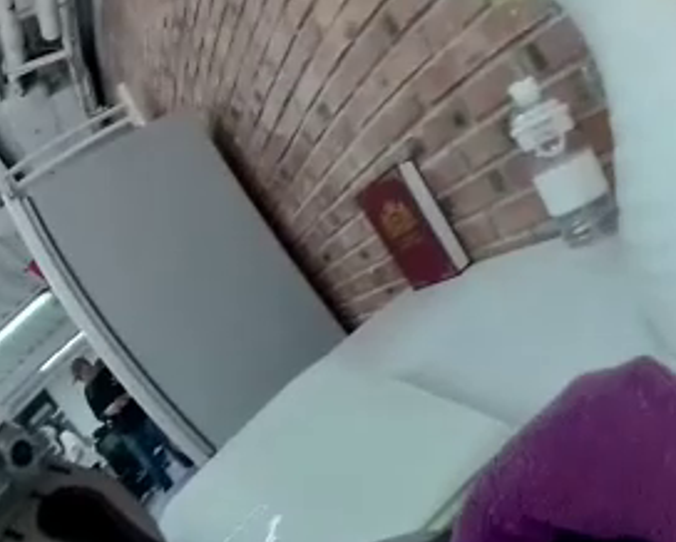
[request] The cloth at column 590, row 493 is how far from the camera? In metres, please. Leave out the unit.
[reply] 0.063
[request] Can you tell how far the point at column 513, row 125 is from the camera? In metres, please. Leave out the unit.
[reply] 0.401
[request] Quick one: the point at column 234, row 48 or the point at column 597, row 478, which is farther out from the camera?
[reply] point at column 234, row 48
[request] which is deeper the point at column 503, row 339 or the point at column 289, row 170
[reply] point at column 289, row 170
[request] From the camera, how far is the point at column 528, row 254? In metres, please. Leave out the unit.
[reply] 0.500
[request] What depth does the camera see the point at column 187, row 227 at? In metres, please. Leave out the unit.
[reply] 1.075
